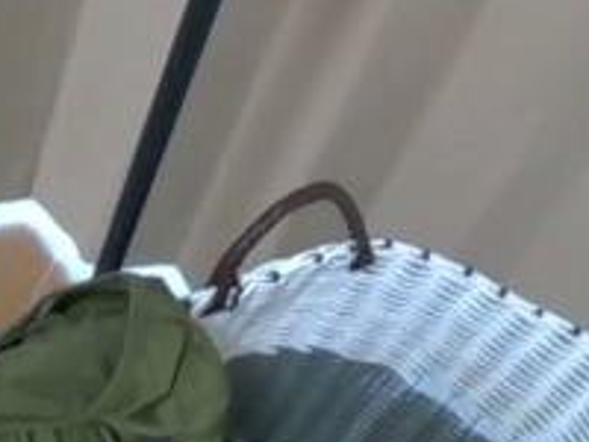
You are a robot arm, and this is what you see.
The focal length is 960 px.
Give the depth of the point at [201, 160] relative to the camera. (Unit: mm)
1075 millimeters
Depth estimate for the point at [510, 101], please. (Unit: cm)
97.6 centimeters
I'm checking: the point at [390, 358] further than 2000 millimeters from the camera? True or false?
false
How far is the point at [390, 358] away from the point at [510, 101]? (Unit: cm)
29.7 centimeters
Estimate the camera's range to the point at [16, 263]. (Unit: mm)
1124 millimeters
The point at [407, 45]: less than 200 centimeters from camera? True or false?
true
